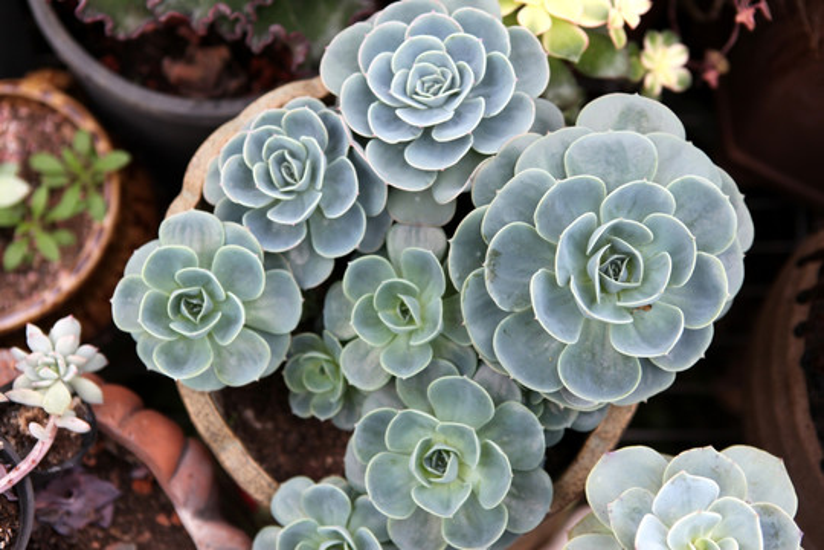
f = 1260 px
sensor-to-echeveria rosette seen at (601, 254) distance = 522 mm
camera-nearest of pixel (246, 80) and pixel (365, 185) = pixel (365, 185)
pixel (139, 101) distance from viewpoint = 690 mm
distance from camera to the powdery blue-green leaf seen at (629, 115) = 562 mm
